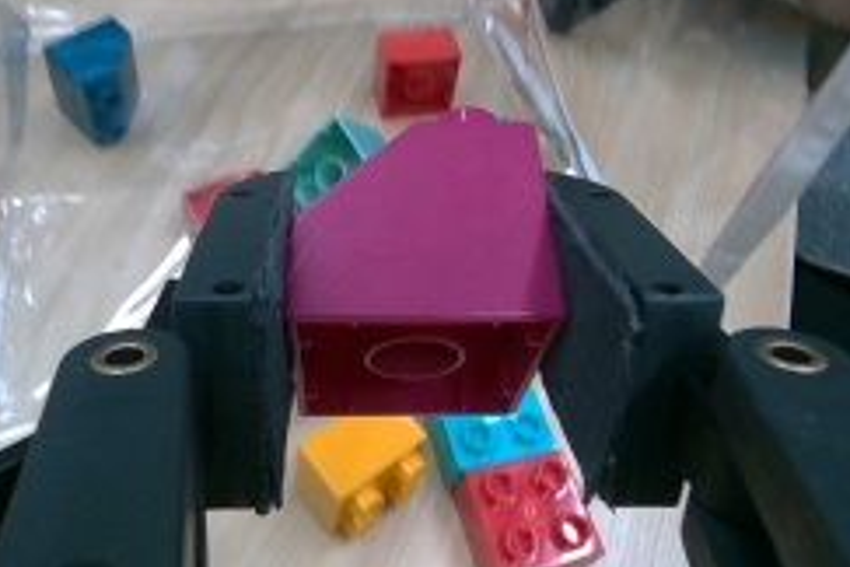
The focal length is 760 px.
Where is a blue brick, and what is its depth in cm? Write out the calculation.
Location: (92, 57)
Opposite edges: (85, 31), (107, 141)
Span in the image = sqrt((107 - 85)^2 + (141 - 31)^2) = 112 px
Actual span ≈ 4.2 cm
Depth = focal length * actual span / span in the image = 760 * 4.2 / 112 = 28.5 cm
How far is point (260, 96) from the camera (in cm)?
33.0
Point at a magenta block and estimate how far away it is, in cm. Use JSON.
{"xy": [425, 288], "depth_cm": 10.2}
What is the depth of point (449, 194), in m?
0.11
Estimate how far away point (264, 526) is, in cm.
22.3
